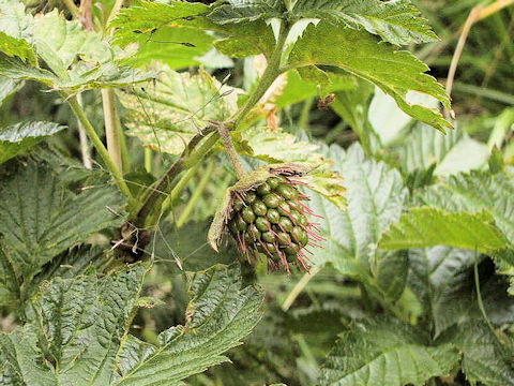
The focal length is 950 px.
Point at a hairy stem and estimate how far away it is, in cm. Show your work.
Location: (187, 161)
Opposite edges: (136, 223), (286, 28)
Size in the image = sqrt((286 - 136)**2 + (223 - 28)**2) = 246 px
True size ~ 5.8 cm
Distance = focal length * true size / size in the image = 950 * 5.8 / 246 = 22.4 cm
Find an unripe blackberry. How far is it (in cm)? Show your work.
Location: (268, 217)
Opposite edges: (245, 176), (306, 269)
Size in the image = sqrt((306 - 245)**2 + (269 - 176)**2) = 111 px
True size ~ 2.4 cm
Distance = focal length * true size / size in the image = 950 * 2.4 / 111 = 20.5 cm
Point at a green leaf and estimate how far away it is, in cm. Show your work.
Location: (373, 68)
Opposite edges: (304, 33), (448, 104)
Size in the image = sqrt((448 - 304)**2 + (104 - 33)**2) = 161 px
True size ~ 3.5 cm
Distance = focal length * true size / size in the image = 950 * 3.5 / 161 = 20.7 cm
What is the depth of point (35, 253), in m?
0.24
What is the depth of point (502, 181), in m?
0.27
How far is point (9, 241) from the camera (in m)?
0.24
